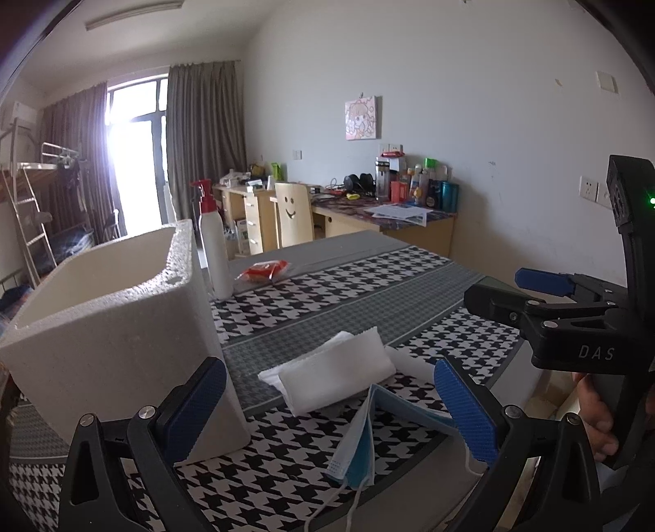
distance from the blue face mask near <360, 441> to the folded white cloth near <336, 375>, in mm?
Roughly 62 mm.
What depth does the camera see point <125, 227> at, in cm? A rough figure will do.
I'd estimate 273 cm.
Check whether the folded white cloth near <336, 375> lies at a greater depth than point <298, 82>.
No.
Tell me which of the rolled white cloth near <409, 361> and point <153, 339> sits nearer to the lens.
It's point <153, 339>.
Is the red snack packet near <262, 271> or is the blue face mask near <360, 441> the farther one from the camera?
My answer is the red snack packet.
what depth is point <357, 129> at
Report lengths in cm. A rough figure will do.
Looks like 145 cm.
